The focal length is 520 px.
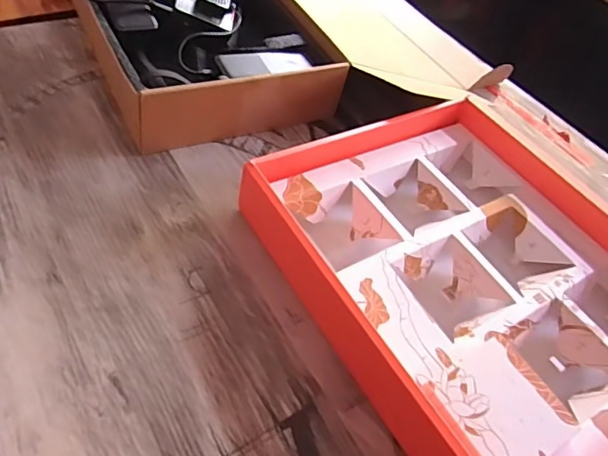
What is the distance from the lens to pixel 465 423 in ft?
1.301

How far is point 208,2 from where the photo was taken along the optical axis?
0.667 m

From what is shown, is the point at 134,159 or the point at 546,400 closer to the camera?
the point at 546,400

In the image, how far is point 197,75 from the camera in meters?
0.593

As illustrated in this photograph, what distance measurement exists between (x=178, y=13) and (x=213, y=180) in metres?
0.245

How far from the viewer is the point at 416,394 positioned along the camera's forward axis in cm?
39.4

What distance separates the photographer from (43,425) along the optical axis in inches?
15.23

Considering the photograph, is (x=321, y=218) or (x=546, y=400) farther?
(x=321, y=218)

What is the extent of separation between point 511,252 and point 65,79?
0.567 m

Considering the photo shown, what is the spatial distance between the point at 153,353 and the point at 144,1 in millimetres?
469

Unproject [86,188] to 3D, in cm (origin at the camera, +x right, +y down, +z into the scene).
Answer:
(-22.4, -4.1, 52.4)

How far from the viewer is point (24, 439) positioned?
0.379 metres

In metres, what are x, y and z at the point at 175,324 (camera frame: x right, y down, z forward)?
(-0.111, 0.082, 0.454)

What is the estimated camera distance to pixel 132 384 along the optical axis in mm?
415

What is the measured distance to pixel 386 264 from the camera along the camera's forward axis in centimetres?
48.7

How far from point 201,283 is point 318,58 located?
0.330 meters

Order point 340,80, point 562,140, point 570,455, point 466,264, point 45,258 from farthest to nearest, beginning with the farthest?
point 562,140, point 340,80, point 466,264, point 45,258, point 570,455

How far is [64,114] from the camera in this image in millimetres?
585

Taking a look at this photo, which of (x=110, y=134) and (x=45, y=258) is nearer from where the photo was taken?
(x=45, y=258)

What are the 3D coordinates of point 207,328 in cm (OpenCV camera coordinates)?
(-8.5, 8.6, 45.8)

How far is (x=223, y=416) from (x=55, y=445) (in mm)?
119

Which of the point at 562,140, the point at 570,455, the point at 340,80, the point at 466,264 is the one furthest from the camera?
the point at 562,140

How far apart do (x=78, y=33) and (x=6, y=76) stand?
0.129m
